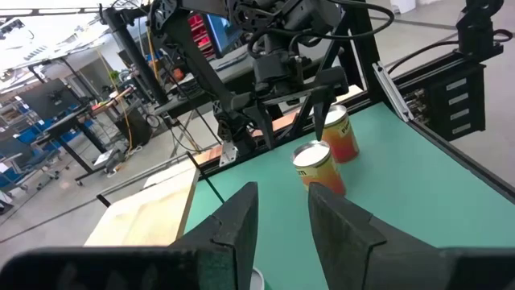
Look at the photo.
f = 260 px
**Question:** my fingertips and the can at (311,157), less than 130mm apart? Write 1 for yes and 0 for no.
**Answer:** 0

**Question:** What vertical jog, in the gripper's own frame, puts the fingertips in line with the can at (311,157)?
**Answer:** down 105mm

